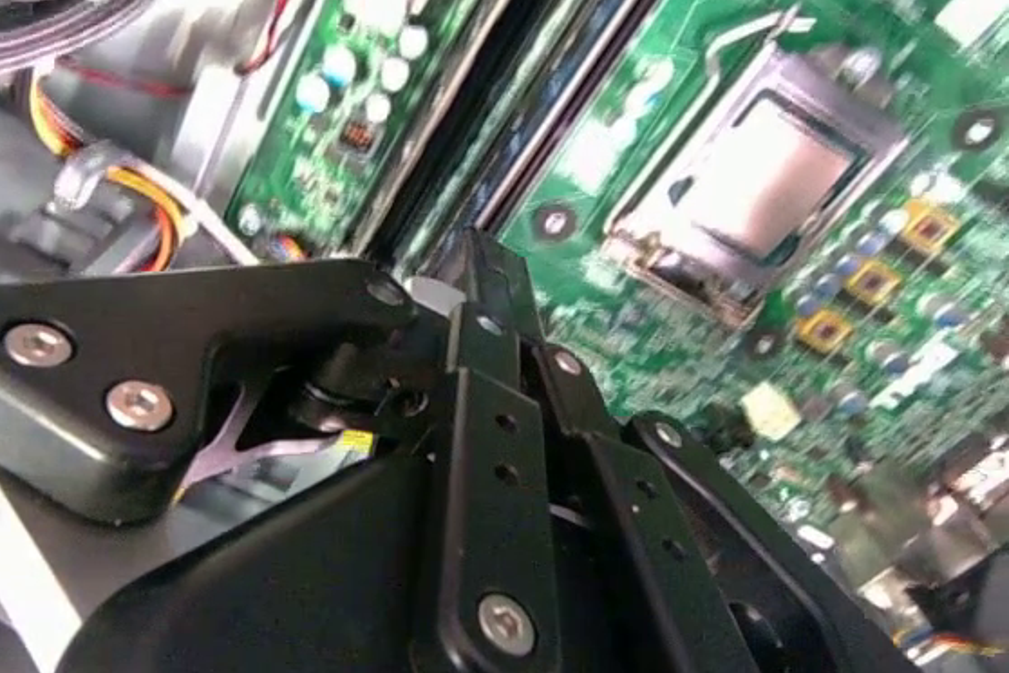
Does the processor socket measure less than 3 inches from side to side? Yep
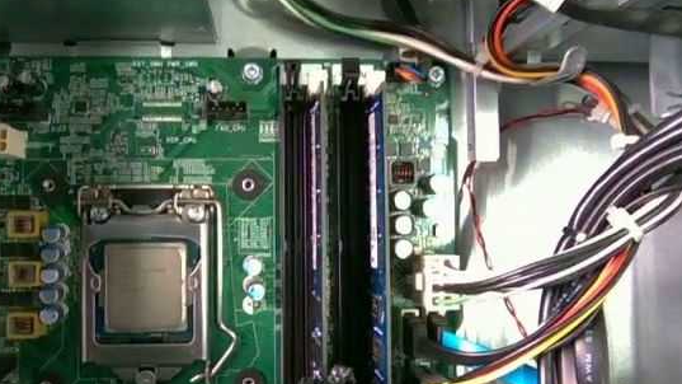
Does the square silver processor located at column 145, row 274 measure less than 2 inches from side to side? Yep
